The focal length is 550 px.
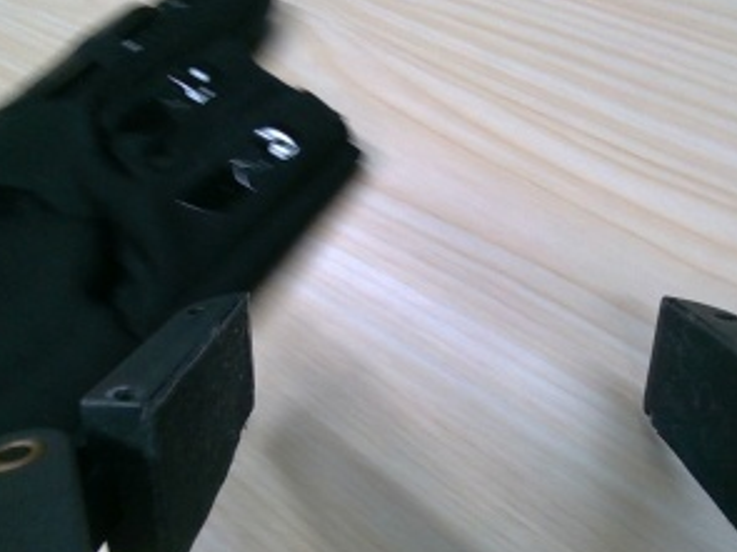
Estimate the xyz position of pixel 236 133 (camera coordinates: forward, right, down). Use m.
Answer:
(0.142, -0.034, -0.037)

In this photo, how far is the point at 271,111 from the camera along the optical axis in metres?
0.146

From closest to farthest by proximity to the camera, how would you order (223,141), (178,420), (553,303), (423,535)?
(178,420) → (423,535) → (553,303) → (223,141)

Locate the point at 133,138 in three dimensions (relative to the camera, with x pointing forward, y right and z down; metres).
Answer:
(0.140, -0.059, -0.034)

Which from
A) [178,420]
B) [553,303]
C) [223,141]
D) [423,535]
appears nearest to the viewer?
[178,420]

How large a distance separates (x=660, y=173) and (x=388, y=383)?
88 millimetres

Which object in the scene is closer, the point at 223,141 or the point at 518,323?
the point at 518,323

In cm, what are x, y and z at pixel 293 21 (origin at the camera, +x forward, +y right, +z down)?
(17.6, -2.4, -8.2)

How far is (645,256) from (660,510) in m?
0.056

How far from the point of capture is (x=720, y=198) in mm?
129

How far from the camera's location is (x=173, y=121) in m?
0.144

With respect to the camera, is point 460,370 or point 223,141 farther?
point 223,141

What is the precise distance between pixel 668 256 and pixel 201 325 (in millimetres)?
104

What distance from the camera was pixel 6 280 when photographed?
124 millimetres

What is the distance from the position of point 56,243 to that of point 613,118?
0.455 feet

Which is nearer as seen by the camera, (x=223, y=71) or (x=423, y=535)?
(x=423, y=535)

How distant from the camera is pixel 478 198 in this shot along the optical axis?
136mm

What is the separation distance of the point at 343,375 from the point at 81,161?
8.4 cm

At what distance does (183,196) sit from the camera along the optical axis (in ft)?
0.435

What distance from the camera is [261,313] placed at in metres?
0.126

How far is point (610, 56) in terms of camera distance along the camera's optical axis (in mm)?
157

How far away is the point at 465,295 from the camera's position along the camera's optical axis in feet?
0.404

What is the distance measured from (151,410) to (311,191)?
0.284ft
